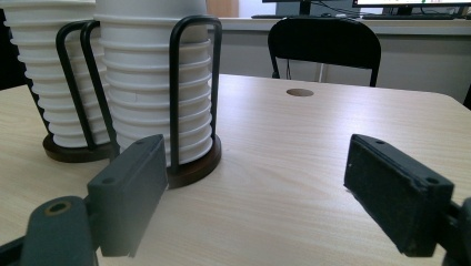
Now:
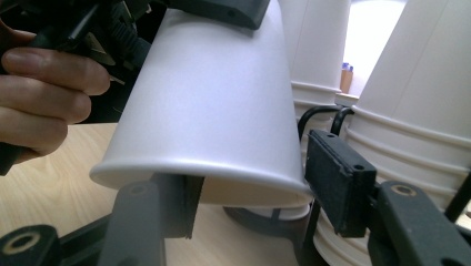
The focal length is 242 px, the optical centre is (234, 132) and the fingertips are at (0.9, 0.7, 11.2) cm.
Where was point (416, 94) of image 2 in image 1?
out of view
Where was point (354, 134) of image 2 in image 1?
[110, 43]
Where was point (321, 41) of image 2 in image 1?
out of view
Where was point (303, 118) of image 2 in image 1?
[58, 38]
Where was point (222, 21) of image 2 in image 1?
out of view
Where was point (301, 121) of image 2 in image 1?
[57, 42]
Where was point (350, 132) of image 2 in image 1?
[105, 43]
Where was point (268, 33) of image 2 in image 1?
out of view
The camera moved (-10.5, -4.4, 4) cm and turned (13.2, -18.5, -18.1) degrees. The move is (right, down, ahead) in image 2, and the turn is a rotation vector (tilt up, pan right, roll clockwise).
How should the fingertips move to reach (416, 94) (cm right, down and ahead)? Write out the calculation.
Same point in image 1: out of view, so can't triangulate
Depth ≈ 14.5 cm
Right of the camera = (x - centre x) × depth / focal length = (416 - 234) × 14.5 / 242 = 10.9 cm
Down from the camera = (y - centre y) × depth / focal length = (94 - 132) × 14.5 / 242 = -2.3 cm
From the fingertips = (right, down, depth) - fingertips = (10.9, -2.3, 14.5) - (0.9, 0.7, 11.2) = (10.0, -3.0, 3.3) cm
Between the fingers? no
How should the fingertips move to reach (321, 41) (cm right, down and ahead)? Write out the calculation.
Same point in image 1: out of view, so can't triangulate
Depth ≈ 20.0 cm
Right of the camera = (x - centre x) × depth / focal length = (321 - 234) × 20.0 / 242 = 7.2 cm
Down from the camera = (y - centre y) × depth / focal length = (41 - 132) × 20.0 / 242 = -7.5 cm
From the fingertips = (right, down, depth) - fingertips = (7.2, -7.5, 20.0) - (0.9, 0.7, 11.2) = (6.3, -8.2, 8.8) cm
Between the fingers? no
